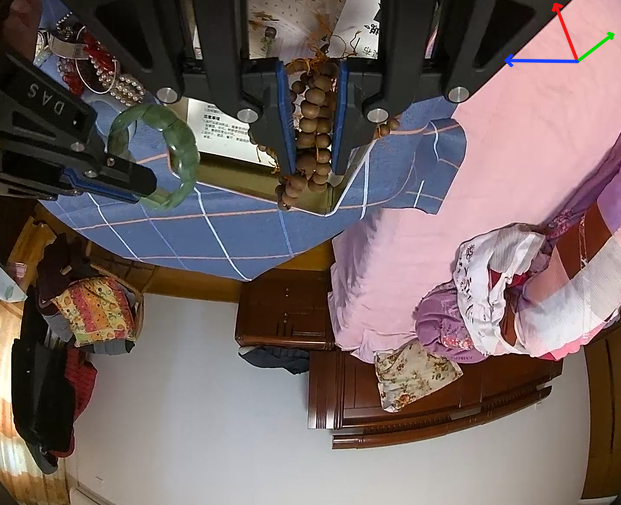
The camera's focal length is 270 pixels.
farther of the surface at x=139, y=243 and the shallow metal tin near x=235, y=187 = surface at x=139, y=243
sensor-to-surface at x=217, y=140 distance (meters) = 0.21
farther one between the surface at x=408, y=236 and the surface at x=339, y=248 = surface at x=339, y=248
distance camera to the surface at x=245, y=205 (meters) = 0.28
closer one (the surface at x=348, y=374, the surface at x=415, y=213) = surface at x=415, y=213
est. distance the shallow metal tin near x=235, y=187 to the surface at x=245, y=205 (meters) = 0.07
